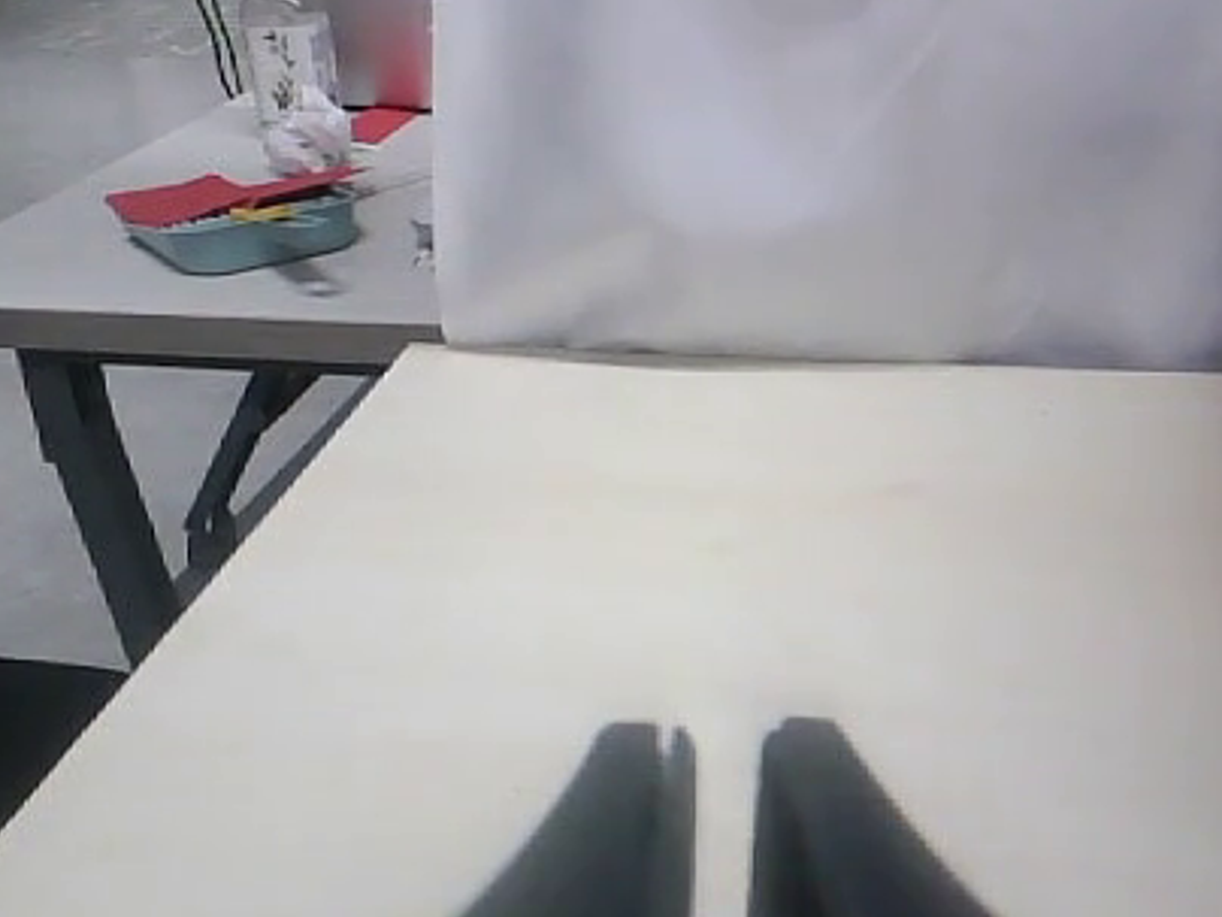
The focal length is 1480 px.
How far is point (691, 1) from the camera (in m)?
0.615
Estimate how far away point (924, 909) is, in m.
0.086
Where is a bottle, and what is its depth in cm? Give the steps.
Location: (285, 19)
Opposite edges: (243, 39), (326, 23)
Apparent span = √((326 - 243)² + (39 - 23)²) = 85 px
True span ≈ 6.1 cm
Depth = focal length · true span / apparent span = 1480 · 6.1 / 85 = 106.2 cm
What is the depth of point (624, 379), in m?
0.683
